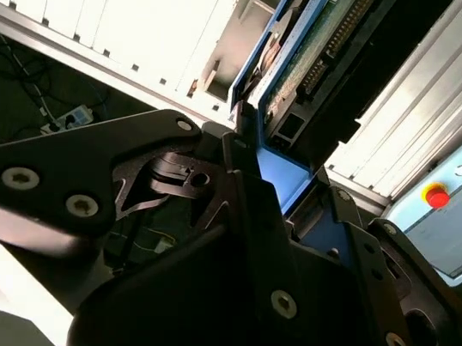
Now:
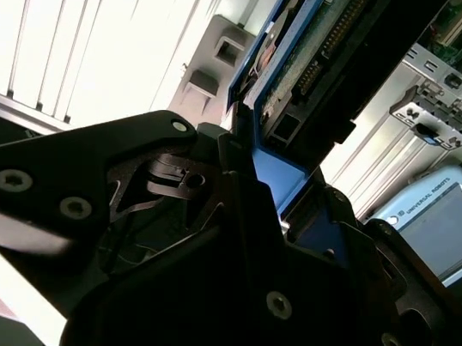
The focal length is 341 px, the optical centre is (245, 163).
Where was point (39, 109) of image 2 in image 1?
[76, 39]
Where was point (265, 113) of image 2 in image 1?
moved
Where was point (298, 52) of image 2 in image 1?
moved
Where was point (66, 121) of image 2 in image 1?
[106, 55]
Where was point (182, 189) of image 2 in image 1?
moved
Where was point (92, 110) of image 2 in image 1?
[135, 41]
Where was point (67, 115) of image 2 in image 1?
[106, 49]
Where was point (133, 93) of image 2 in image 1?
[182, 20]
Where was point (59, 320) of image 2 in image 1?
on the gripper
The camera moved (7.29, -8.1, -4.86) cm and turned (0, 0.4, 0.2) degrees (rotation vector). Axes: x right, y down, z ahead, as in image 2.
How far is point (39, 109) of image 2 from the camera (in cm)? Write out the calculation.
Same point in image 1: (76, 39)
Lens distortion: small
With the camera's turn undone = (76, 39) rotated by (0, -0.4, -0.2) degrees = (73, 39)
Shift in y = 39 − 109 = -70 px
Pixels from centre = 39 − 163 = -124 px
Depth = (focal length × move down − pixels from centre × move ahead) / shift = (341 × (-8.1) − (-124) × (-4.86)) / (-70) = (-2762.1 − 602.64) / (-70) = -3364.74 / (-70) = 48.1 cm
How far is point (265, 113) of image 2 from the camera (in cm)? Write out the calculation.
Same point in image 1: it moved, so can't triangulate
Estimated depth ≈ 14.5 cm
